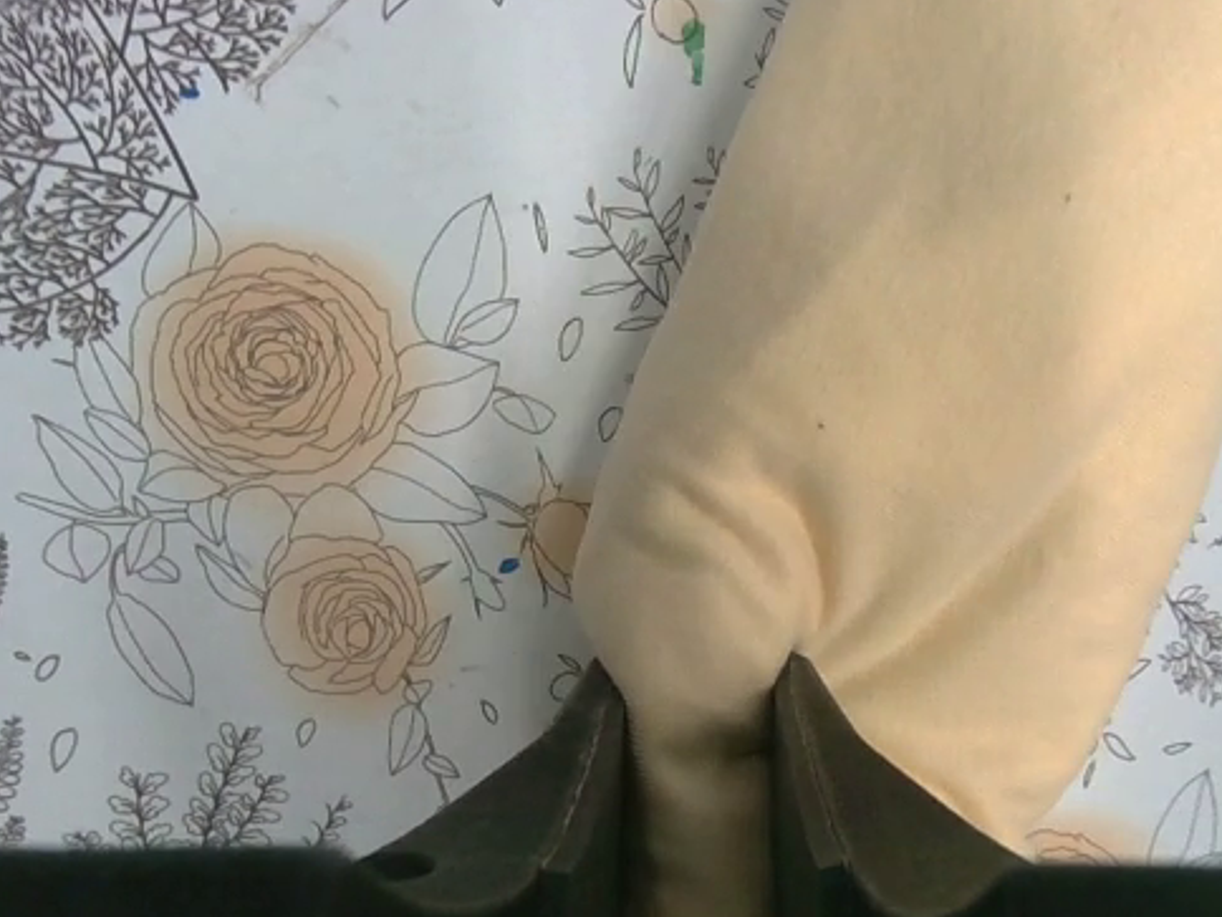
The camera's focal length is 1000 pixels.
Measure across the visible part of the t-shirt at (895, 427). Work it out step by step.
Real size ≈ 8.1 cm
Edge pixels: (663, 326), (1179, 551)
Size in the image = √((1179 − 663)² + (551 − 326)²) = 563 px
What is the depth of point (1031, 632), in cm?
14.3
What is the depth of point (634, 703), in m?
0.125
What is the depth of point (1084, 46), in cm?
12.5
